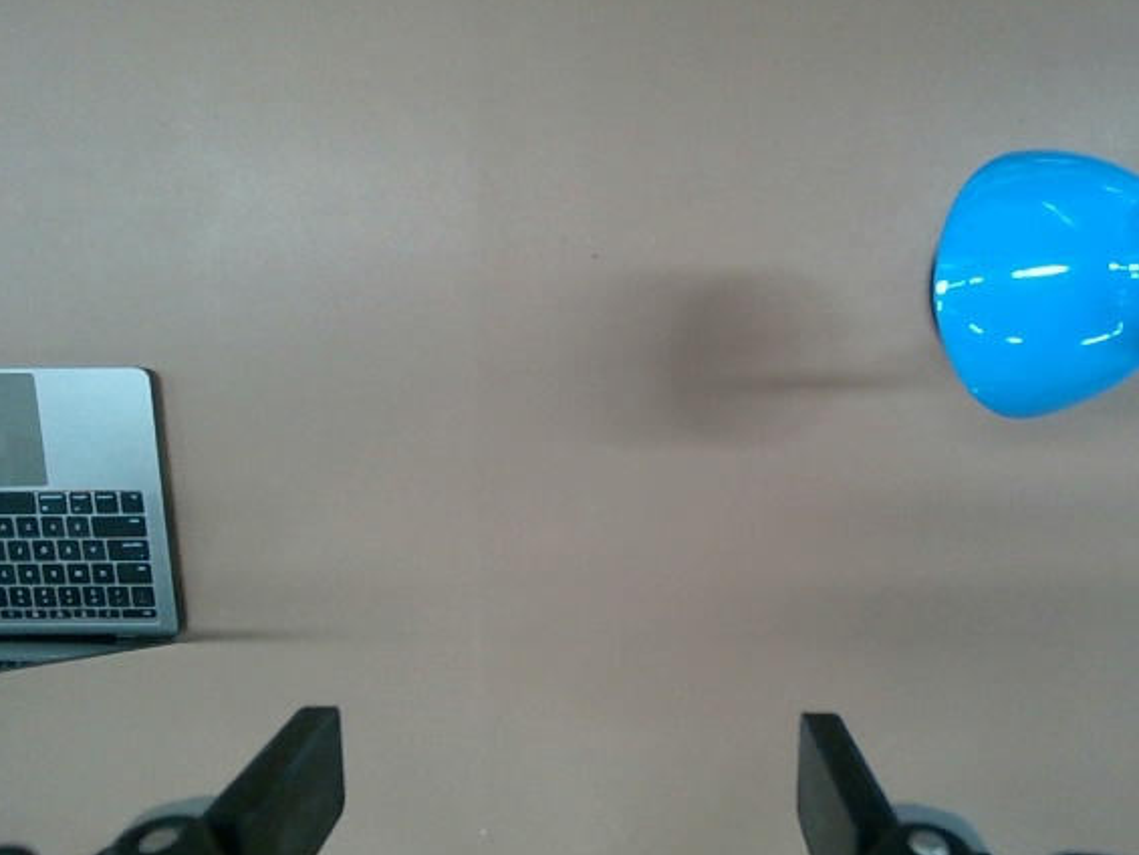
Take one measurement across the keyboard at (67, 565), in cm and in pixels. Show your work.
Real span ~ 10.1 cm
Endpoints: (67, 493), (67, 620)
Span in the image = 620 - 493 = 127 px
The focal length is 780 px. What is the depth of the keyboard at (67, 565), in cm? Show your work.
Distance = focal length * real span / span in the image = 780 * 10.1 / 127 = 62.0 cm
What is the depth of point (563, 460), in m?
0.58
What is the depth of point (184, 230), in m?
0.56
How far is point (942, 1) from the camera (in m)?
0.53
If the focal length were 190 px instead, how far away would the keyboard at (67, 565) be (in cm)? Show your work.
Distance = focal length * real span / span in the image = 190 * 10.1 / 127 = 15.1 cm
